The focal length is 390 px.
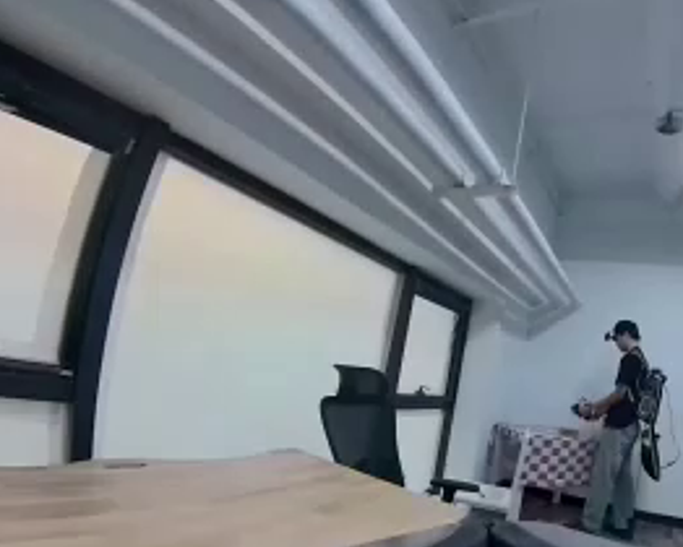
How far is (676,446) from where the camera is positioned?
2301mm

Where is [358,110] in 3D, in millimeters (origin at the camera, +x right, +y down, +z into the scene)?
(38, -560, 1369)

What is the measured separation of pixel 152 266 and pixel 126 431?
1.826 ft

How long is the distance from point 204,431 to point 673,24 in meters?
3.051

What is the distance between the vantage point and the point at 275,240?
70.71 inches

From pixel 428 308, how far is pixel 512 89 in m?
1.694

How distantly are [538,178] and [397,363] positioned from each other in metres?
2.160

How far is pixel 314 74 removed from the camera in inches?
49.78

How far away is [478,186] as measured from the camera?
1641 millimetres

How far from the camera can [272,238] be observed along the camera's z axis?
178.6cm

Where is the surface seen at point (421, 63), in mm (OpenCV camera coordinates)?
(196, -614, 1096)

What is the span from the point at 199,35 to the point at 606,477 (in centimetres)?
339.0

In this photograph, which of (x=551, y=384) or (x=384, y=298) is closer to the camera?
(x=384, y=298)

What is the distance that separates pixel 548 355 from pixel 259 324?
2815 mm

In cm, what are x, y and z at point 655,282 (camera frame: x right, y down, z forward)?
(286.7, -0.6, 289.2)

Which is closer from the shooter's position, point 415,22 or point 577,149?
point 415,22

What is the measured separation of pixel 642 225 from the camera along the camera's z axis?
3.136 m

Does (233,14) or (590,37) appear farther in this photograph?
(590,37)

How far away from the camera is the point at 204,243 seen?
1563 millimetres

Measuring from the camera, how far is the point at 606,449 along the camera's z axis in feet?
7.337

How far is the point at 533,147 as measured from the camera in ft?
10.088

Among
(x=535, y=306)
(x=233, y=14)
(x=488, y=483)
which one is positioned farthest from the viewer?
(x=535, y=306)

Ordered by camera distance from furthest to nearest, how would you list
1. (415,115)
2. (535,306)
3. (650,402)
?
(535,306), (650,402), (415,115)
